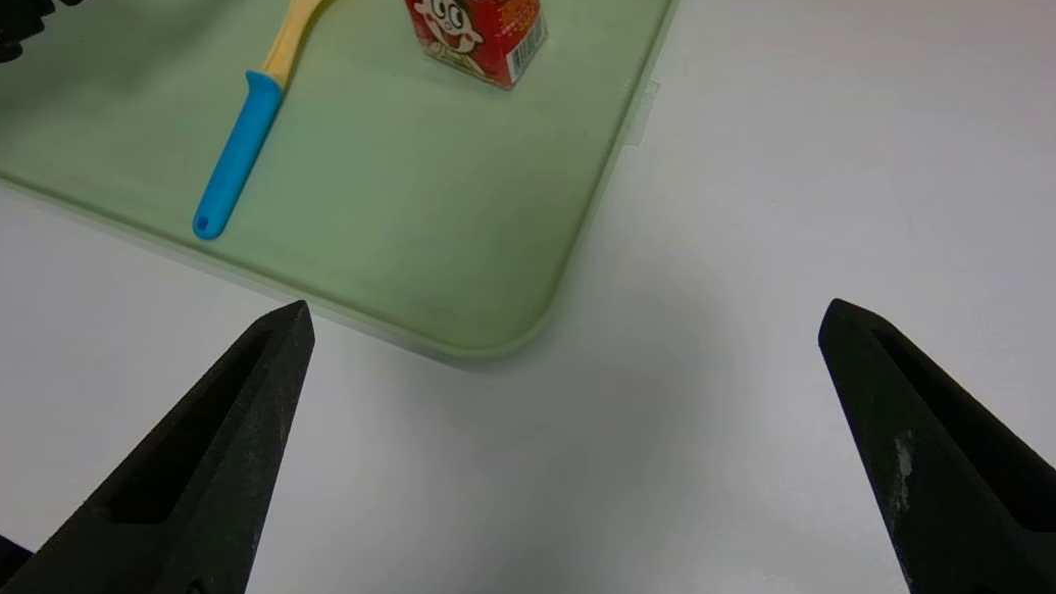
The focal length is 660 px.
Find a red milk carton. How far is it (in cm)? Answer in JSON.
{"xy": [476, 15], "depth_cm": 24.8}
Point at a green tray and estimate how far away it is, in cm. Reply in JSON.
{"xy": [413, 211], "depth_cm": 28.3}
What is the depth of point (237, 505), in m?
0.086
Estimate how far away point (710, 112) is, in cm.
27.2
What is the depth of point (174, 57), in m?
0.323
